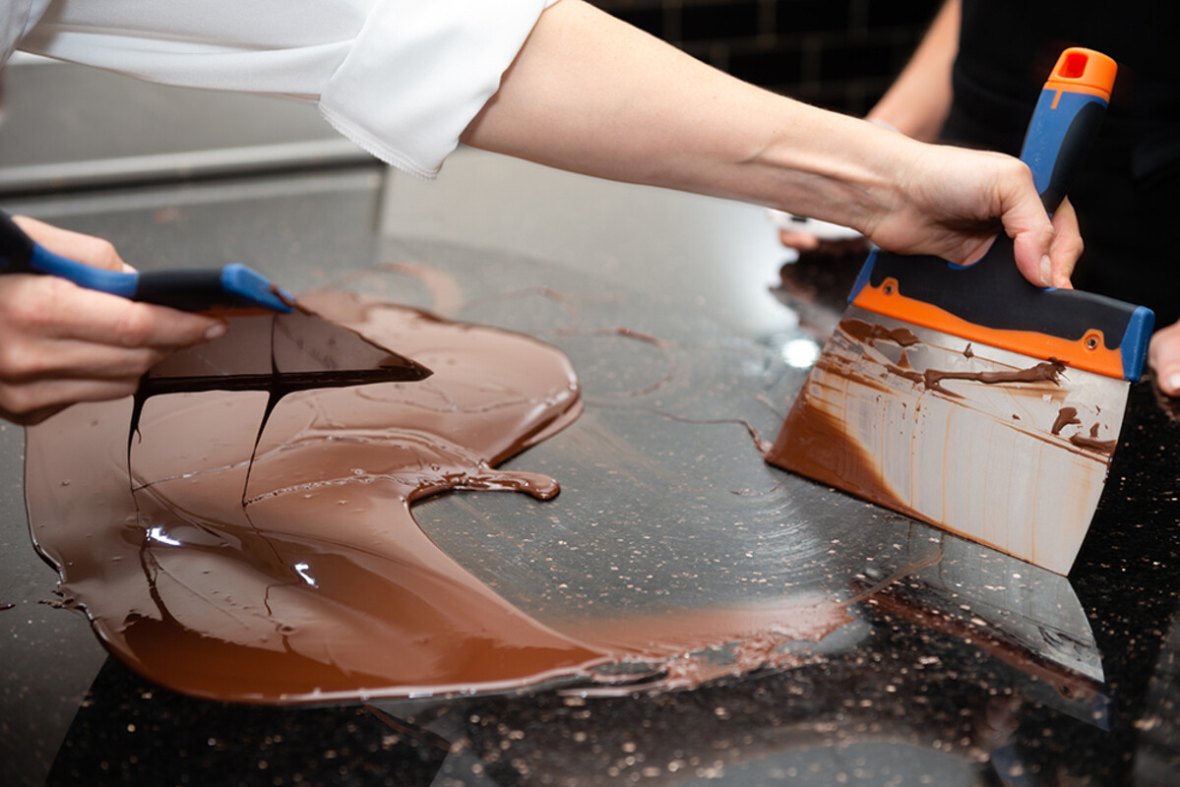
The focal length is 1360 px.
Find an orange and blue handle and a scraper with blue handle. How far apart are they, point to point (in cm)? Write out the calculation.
Orange and blue handle: at (997, 273), depth ≈ 74.0 cm
Scraper with blue handle: at (979, 373), depth ≈ 73.4 cm
Offset across the image ≈ 5.5 cm
Depth offset = 74.0 − 73.4 = 0.6 cm
Distance = √(offset across the image² + depth offset²) = √(5.5² + 0.6²) = 5.5 cm
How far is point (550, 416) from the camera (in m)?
0.842
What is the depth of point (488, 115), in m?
0.761
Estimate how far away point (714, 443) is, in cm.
81.3
